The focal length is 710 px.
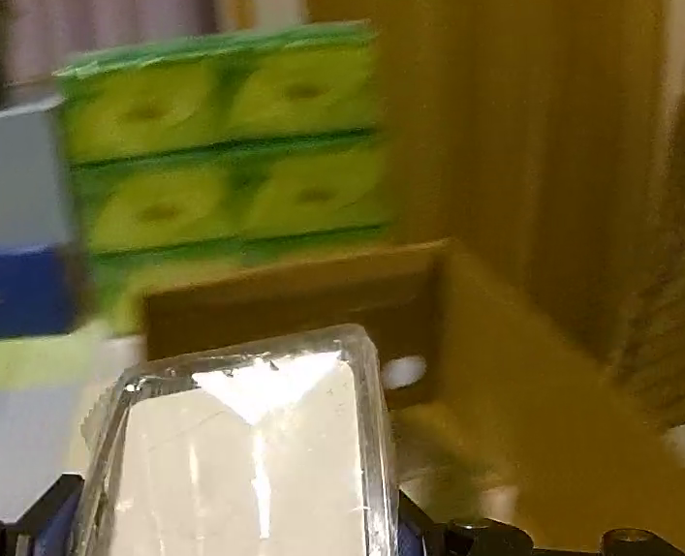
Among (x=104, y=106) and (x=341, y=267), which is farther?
(x=104, y=106)

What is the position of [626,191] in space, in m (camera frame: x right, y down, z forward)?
(0.407, -0.125, 0.976)

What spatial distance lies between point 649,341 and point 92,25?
49.14 inches

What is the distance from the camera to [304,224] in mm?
617

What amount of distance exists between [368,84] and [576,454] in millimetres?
347

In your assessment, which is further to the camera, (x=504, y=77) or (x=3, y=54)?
(x=504, y=77)

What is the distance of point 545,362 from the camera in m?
0.380

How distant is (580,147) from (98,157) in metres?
0.638

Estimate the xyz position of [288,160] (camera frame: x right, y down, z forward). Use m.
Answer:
(-0.043, -0.097, 0.594)

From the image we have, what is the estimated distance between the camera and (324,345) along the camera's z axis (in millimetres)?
138

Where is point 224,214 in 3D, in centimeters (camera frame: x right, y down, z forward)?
(-9.9, -5.4, 60.4)

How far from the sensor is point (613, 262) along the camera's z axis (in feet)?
3.343

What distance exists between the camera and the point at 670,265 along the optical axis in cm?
85.5

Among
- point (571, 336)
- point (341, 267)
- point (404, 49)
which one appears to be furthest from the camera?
point (571, 336)

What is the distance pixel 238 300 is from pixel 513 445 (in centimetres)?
19.4

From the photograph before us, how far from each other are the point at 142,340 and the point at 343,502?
0.332 meters

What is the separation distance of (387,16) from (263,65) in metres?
0.283

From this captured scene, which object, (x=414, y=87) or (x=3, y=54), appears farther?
(x=414, y=87)

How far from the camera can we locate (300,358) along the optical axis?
13.7 cm

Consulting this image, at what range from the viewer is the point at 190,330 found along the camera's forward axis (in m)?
0.449

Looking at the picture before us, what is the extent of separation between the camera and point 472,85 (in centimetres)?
85.0

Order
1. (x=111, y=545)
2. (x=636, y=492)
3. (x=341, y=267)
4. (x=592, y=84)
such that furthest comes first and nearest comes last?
(x=592, y=84) > (x=341, y=267) > (x=636, y=492) > (x=111, y=545)

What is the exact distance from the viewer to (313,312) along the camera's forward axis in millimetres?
471
